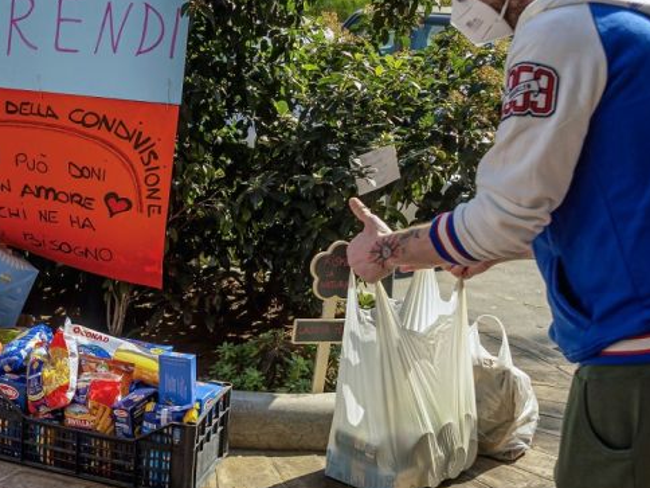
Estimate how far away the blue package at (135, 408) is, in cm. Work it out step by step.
Endpoints: (144, 386), (120, 437)
Physical size ~ 14.7 cm
Size in pixels = sqrt((144 - 120)**2 + (437 - 386)**2) = 56 px
Focal length ~ 1270 px
Depth = focal length * physical size / size in pixels = 1270 * 14.7 / 56 = 333.4 cm
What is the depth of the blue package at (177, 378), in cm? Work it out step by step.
Endpoints: (177, 352), (177, 406)
Physical size ~ 14.0 cm
Size in pixels = 406 - 352 = 54 px
Depth = focal length * physical size / size in pixels = 1270 * 14.0 / 54 = 329.3 cm
